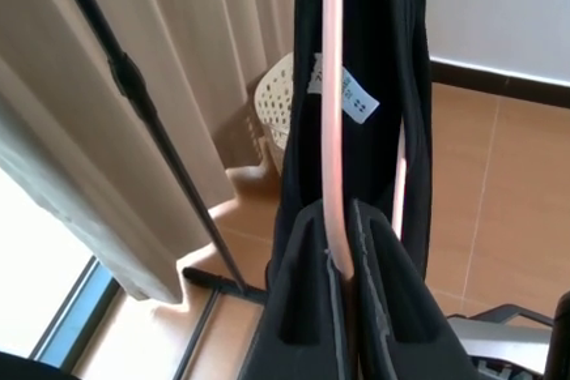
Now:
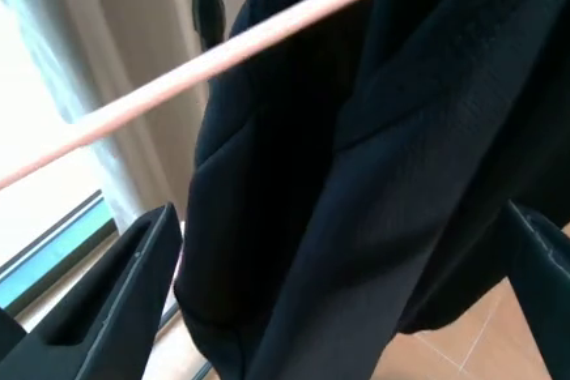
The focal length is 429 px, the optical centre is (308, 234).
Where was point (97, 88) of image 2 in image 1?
[58, 171]
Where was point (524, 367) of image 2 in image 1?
[517, 276]
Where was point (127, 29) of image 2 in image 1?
[64, 113]
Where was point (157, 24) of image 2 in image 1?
[88, 99]
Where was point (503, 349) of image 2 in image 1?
[493, 267]
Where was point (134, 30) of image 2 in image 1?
[70, 112]
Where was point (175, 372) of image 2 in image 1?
out of view
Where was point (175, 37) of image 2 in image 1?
[107, 104]
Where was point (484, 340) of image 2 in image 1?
[474, 266]
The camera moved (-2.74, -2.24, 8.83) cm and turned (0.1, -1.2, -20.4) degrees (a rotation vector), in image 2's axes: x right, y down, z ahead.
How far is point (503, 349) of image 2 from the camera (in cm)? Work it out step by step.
In image 1: (493, 267)
Lens distortion: small
With the camera's turn undone = (493, 267) rotated by (-0.1, 1.2, 20.4) degrees = (480, 333)
Disparity in x = 480 − 503 = -23 px
Pixels from centre = 480 − 308 = 172 px
Depth = (focal length × move right − pixels from centre × move ahead) / disparity = (429 × (-2.74) − 172 × 8.83) / (-23) = (-1175.46 − 1518.76) / (-23) = -2694.22 / (-23) = 117.1 cm
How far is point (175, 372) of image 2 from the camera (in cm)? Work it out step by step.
In image 1: out of view, so can't triangulate
Depth by eye ≈ 108.0 cm
